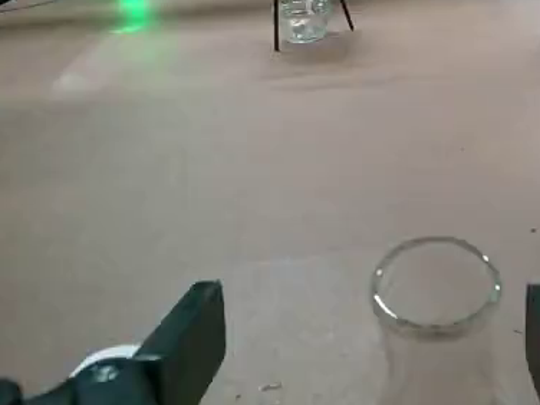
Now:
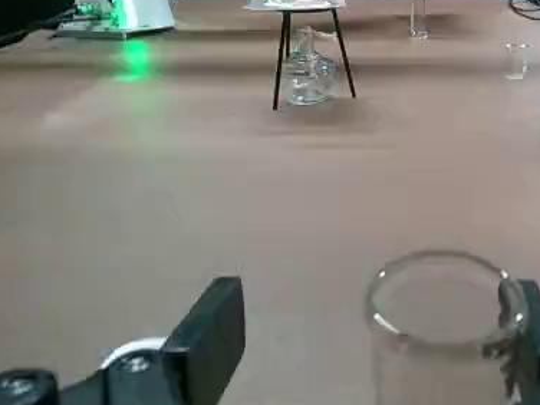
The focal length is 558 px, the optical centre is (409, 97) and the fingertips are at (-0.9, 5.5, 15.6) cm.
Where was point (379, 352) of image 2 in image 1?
[386, 331]
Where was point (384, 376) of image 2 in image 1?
[393, 351]
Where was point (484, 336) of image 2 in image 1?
[479, 309]
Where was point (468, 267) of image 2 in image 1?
[457, 252]
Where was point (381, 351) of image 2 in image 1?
[387, 331]
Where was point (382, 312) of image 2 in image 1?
[383, 298]
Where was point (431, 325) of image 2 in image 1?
[430, 304]
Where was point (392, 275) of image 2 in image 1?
[389, 265]
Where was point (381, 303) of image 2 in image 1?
[382, 291]
